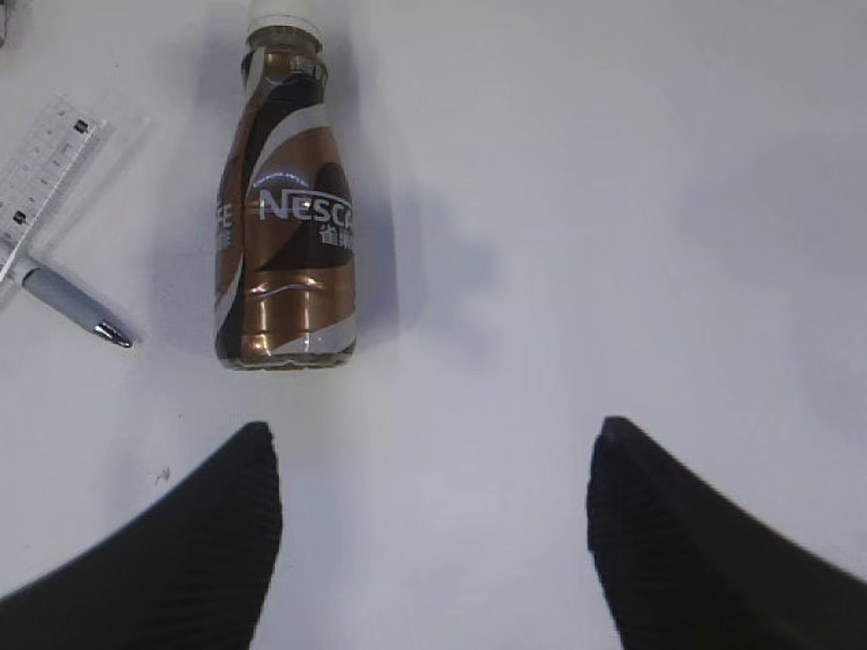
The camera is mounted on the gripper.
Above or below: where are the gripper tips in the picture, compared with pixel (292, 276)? The gripper tips appear below pixel (292, 276) in the picture.
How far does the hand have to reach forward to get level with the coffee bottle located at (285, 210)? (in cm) 15.5 centimeters from the fingertips.
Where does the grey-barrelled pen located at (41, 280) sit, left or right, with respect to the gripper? That's left.
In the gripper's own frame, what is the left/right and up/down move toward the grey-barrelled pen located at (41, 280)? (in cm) It's 17.3 centimeters to the left and 4.5 centimeters down in the gripper's frame.
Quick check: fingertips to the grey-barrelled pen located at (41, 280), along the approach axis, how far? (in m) Around 0.186 meters forward.
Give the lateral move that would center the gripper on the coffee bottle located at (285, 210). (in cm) Approximately 5.4 centimeters to the left.
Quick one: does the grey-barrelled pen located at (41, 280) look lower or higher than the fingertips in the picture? The grey-barrelled pen located at (41, 280) is higher in the picture.
